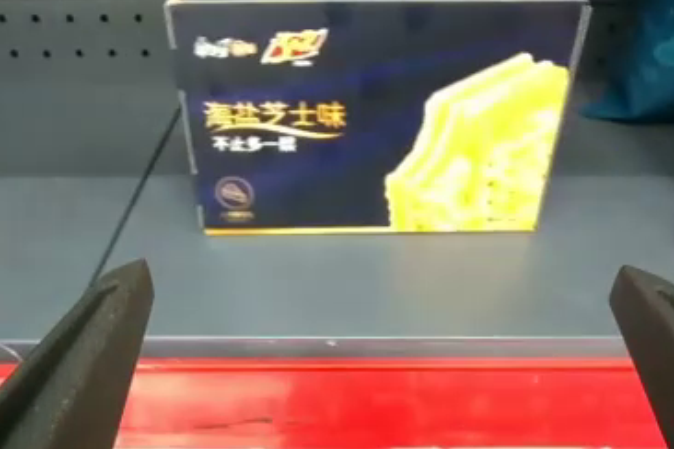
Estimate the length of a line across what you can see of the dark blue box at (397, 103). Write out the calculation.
Actual size ≈ 15.7 cm
Endpoints: (182, 106), (565, 102)
Size in the image = √((565 - 182)² + (106 - 102)²) = 383 px
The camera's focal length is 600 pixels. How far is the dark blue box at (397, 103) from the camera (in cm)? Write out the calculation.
Distance from the camera = focal length · actual size / size in the image = 600 · 15.7 / 383 = 24.6 cm
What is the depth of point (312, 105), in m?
0.25
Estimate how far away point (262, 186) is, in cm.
26.9
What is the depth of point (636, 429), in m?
0.24
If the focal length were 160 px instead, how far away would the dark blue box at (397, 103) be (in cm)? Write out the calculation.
Distance from the camera = focal length · actual size / size in the image = 160 · 15.7 / 383 = 6.6 cm
